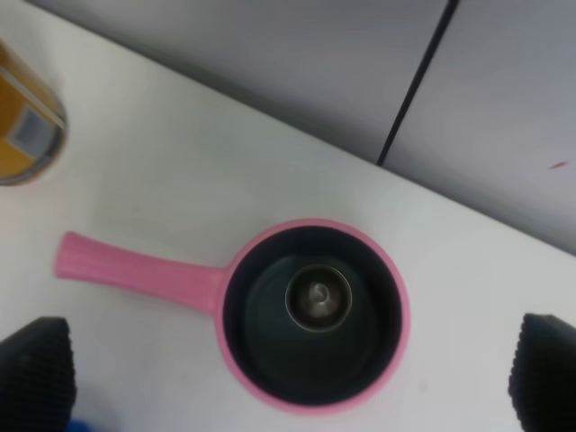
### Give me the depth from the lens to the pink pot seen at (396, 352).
Somewhere near 23.1 centimetres.

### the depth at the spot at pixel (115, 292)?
The camera is 30.1 centimetres from the spot at pixel (115, 292).

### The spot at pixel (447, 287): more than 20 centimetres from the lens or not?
yep

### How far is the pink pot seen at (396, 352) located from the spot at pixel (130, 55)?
Straight line: 23.7 centimetres.

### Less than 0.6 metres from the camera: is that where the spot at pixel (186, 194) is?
yep

